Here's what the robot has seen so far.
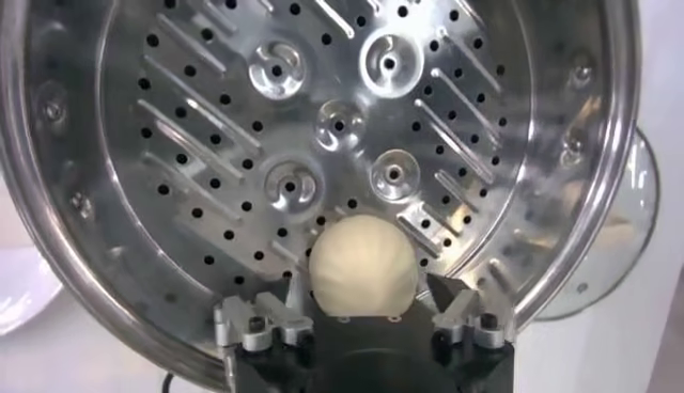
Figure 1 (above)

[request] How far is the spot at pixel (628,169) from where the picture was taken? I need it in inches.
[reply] It's roughly 17.7 inches from the lens.
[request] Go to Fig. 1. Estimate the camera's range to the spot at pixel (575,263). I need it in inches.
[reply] The depth is 8.0 inches.
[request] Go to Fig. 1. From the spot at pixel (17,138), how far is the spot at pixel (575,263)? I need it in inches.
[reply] Straight line: 11.1 inches.
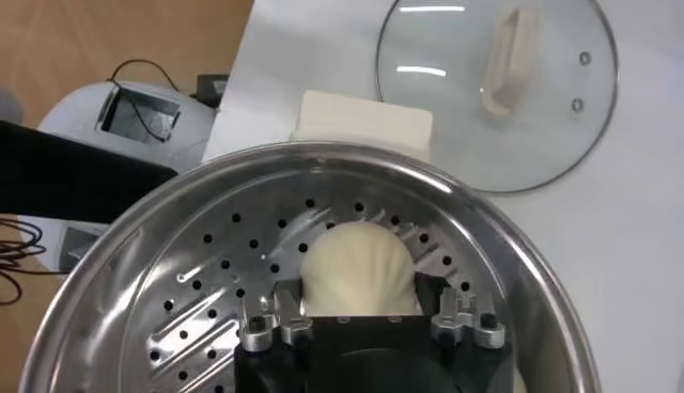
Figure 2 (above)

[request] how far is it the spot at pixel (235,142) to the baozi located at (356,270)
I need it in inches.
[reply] I'd say 10.0 inches.
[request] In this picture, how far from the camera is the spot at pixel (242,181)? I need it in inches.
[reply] Maybe 8.8 inches.
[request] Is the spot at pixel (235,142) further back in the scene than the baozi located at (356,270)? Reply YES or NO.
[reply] YES
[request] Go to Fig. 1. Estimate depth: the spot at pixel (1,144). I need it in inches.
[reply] About 5.4 inches.
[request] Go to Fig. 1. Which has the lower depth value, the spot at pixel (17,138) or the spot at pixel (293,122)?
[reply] The spot at pixel (17,138) is nearer.
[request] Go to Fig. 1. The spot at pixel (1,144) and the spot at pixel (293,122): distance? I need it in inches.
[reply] 5.4 inches
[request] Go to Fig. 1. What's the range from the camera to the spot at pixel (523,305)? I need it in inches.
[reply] I'd estimate 8.2 inches.
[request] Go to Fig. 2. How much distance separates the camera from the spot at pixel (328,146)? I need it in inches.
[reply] Approximately 7.4 inches.
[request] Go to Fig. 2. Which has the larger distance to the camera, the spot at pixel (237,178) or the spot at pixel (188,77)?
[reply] The spot at pixel (188,77) sits farther back.
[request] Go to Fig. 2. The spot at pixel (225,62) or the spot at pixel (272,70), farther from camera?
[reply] The spot at pixel (225,62), it's more distant.
